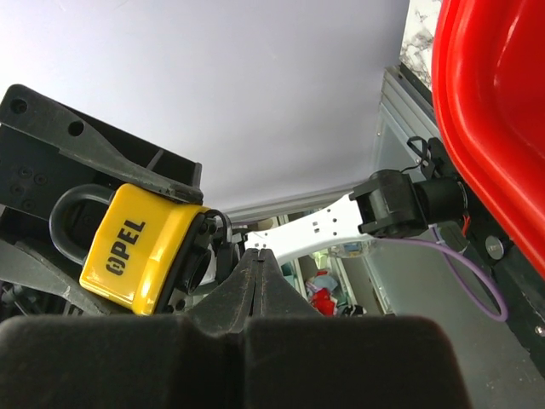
Does the spot at (225, 29) fall at a range of less than 1 meter from the camera? Reply YES or NO.
YES
Does the spot at (366, 100) fall at a range of less than 1 meter from the camera? Reply YES or NO.
YES
Does the spot at (477, 54) fall at a range of less than 0.036 meters from the camera? Reply YES or NO.
NO
Does the spot at (443, 99) fall at a range of less than 0.1 meters from the camera? Reply YES or NO.
YES
Does the spot at (218, 96) fall at a range of less than 0.9 meters from the camera? Reply YES or NO.
YES
Does the spot at (479, 173) fall at a range of less than 0.087 meters from the camera? Reply YES or NO.
YES
